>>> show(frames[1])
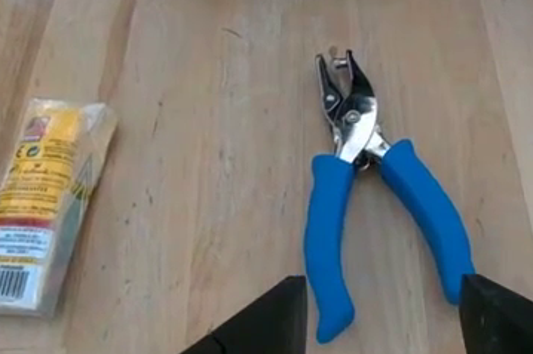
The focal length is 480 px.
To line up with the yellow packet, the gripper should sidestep left.
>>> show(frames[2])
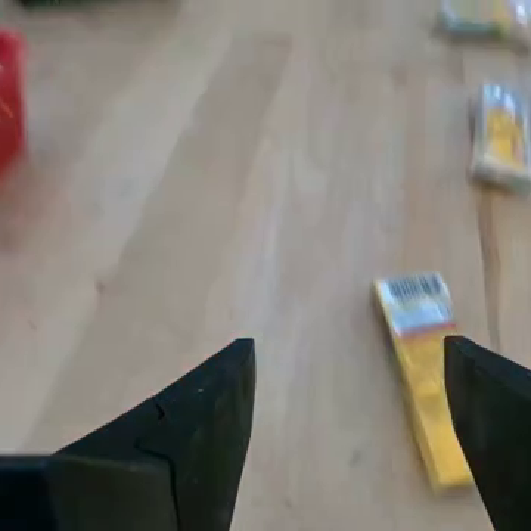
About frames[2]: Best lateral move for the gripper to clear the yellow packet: left.
